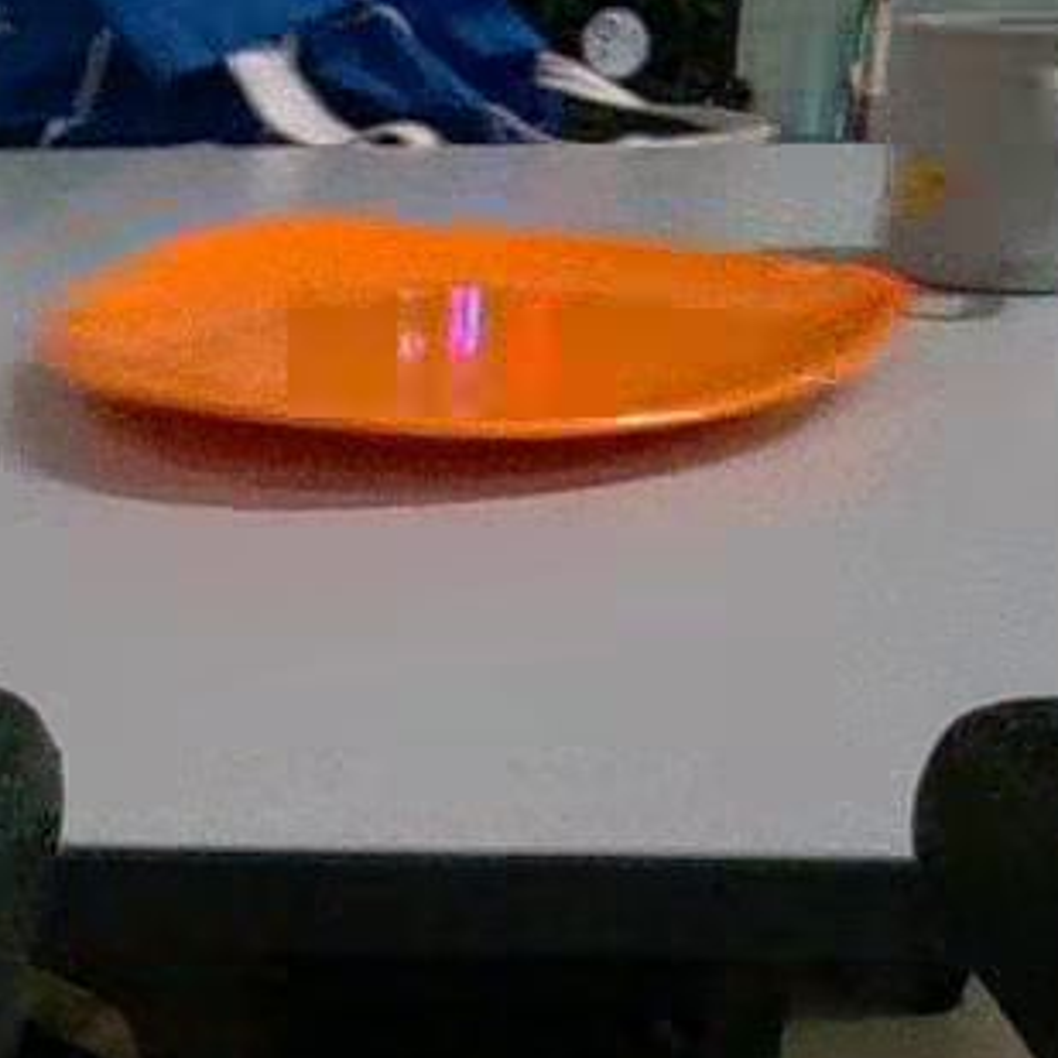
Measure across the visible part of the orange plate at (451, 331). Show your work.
Real size ≈ 20.5 cm
Edges: (62, 307), (868, 358)
Size in pixels = √((868 - 62)² + (358 - 307)²) = 808 px
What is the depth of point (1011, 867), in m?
0.090
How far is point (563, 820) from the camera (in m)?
0.182
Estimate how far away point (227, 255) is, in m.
0.431
